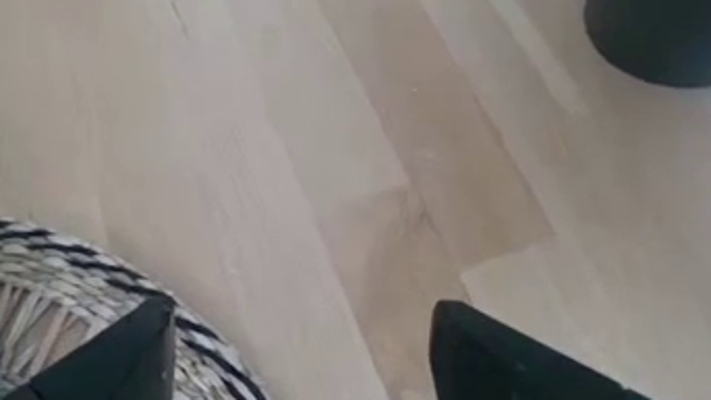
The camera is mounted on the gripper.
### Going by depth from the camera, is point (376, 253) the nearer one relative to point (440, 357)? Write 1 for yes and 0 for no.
0

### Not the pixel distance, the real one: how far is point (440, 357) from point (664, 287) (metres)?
Approx. 0.221 m

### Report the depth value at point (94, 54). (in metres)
Approx. 0.355 m

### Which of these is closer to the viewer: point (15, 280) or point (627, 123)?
Point (15, 280)

